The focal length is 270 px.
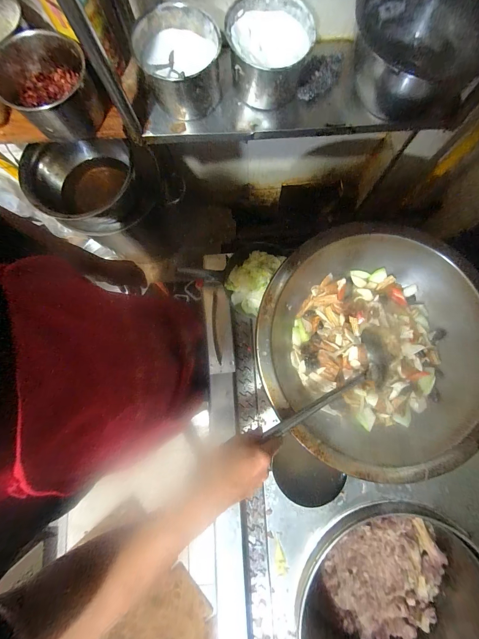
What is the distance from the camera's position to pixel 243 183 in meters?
1.150

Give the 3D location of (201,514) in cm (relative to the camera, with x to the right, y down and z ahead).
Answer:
(-4.4, 23.5, 35.6)

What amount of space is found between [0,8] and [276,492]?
122.5 cm

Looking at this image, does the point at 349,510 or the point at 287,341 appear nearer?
the point at 287,341

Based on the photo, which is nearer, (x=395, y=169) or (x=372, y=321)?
(x=372, y=321)

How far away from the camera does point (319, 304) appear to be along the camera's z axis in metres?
0.657

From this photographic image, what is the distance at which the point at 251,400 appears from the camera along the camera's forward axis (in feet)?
2.543

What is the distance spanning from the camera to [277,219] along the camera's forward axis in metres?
1.387

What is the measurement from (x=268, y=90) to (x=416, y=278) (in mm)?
551

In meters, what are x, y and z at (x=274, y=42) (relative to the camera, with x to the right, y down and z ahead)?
(0.076, -0.586, 0.528)

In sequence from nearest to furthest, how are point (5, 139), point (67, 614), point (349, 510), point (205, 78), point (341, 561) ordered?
point (67, 614)
point (205, 78)
point (5, 139)
point (349, 510)
point (341, 561)

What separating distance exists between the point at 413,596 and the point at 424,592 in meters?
0.035

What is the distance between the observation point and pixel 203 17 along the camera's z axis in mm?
513

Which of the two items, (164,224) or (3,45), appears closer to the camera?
(3,45)

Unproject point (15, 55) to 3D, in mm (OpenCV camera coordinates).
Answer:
(-437, -523, 529)

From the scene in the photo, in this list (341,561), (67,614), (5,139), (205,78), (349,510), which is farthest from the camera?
(341,561)

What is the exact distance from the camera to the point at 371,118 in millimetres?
589

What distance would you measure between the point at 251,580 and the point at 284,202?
1.356m

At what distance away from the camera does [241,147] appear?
0.964m

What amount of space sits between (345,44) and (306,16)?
0.505ft

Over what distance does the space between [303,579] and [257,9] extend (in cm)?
129.7

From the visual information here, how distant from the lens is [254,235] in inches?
57.18

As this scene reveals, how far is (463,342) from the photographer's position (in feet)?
1.977
